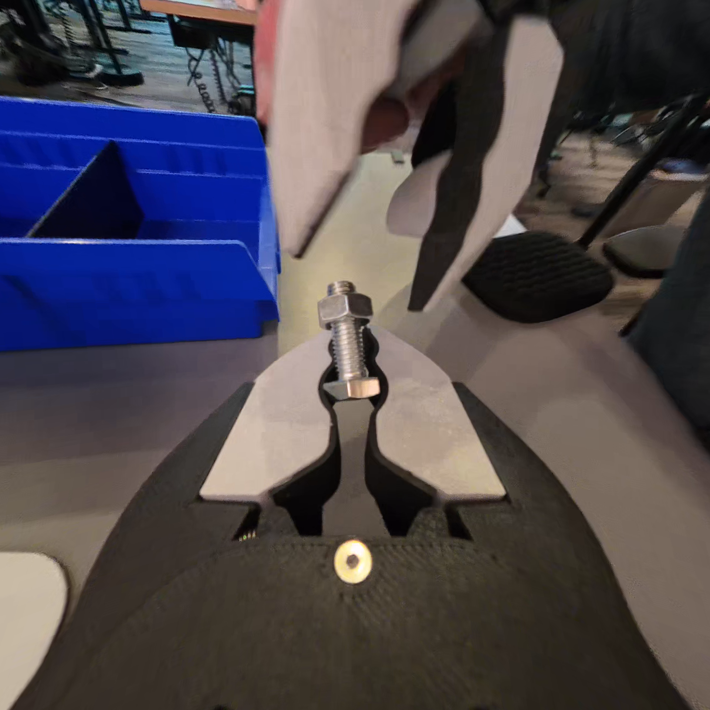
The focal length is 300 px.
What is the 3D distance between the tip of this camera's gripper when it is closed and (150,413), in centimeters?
16.9

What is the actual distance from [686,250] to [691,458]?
0.558 feet

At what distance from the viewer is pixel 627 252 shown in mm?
357

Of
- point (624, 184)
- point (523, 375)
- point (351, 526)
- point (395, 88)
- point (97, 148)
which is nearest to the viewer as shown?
point (395, 88)

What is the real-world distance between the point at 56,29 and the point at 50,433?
5.148m

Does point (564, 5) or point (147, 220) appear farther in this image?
point (147, 220)

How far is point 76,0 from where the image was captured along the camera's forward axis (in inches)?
110.53

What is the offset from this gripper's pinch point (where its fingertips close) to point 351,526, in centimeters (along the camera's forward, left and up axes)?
(4.0, 0.2, -11.6)

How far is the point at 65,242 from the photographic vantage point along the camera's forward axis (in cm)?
15.7

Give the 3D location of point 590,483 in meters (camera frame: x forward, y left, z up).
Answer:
(0.214, -0.170, -0.092)

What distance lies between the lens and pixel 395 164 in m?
0.523

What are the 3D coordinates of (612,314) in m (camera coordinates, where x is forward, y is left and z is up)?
(1.508, -1.302, 0.203)

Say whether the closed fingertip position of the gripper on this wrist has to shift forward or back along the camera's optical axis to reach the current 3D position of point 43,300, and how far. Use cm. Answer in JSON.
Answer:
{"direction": "forward", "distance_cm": 4.7}

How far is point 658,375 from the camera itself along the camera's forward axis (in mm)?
279

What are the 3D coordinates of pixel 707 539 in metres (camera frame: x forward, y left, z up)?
(0.199, -0.236, -0.124)

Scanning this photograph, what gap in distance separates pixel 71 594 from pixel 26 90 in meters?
3.948

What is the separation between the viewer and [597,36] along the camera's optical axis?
0.758 ft

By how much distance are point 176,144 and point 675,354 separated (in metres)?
0.499

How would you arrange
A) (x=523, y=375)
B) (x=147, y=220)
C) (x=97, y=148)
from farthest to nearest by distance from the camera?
(x=147, y=220)
(x=97, y=148)
(x=523, y=375)

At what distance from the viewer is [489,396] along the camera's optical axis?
0.251 meters

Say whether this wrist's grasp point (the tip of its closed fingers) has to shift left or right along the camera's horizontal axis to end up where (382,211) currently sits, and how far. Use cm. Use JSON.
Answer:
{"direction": "right", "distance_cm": 3.9}

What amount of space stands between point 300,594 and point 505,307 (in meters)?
0.317

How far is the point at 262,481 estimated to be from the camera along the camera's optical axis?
65 mm

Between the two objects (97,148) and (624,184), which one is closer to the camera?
(97,148)

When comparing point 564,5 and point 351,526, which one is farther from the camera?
point 351,526

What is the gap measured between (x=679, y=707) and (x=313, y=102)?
0.370 ft

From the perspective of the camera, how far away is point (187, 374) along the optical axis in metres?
0.233
